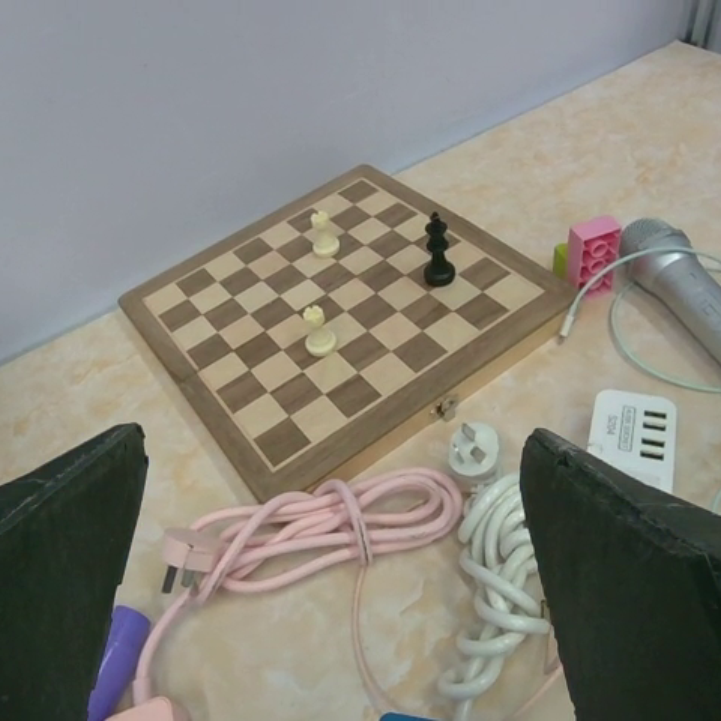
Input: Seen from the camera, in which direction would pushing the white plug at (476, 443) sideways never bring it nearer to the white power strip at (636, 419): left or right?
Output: left
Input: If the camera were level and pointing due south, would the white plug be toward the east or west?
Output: west
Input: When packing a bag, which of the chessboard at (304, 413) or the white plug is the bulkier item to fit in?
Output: the chessboard
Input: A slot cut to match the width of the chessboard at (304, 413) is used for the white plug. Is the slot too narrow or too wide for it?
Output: too wide
